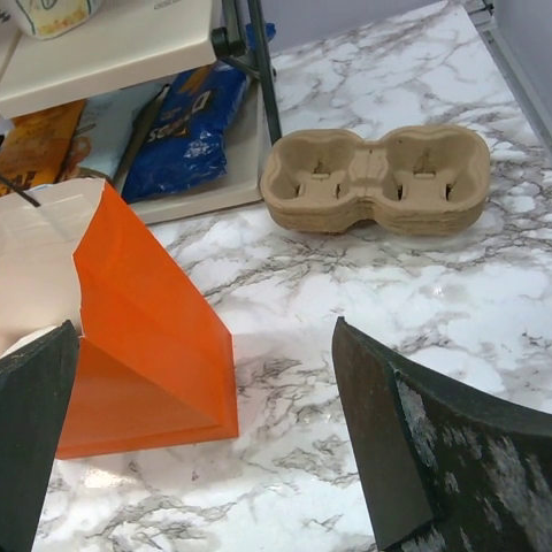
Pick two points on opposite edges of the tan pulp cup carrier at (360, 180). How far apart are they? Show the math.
Physical size ~ 21.4 cm
Edges: (261, 180), (489, 180)
Size in pixels = 489 - 261 = 228 px
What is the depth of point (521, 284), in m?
0.430
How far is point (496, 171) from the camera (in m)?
0.492
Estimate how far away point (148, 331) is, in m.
0.304
